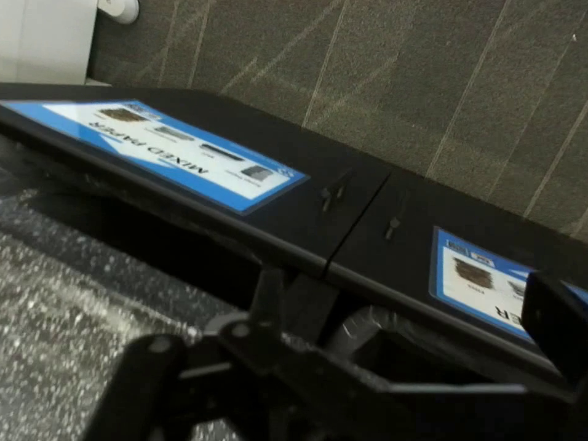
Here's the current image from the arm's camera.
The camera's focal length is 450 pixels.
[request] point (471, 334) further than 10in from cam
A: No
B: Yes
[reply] B: Yes
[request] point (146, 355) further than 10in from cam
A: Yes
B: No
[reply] B: No
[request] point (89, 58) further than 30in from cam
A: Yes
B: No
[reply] A: Yes
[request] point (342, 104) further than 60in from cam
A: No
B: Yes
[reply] A: No
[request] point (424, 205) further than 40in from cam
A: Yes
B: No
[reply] B: No
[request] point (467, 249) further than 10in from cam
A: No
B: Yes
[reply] B: Yes
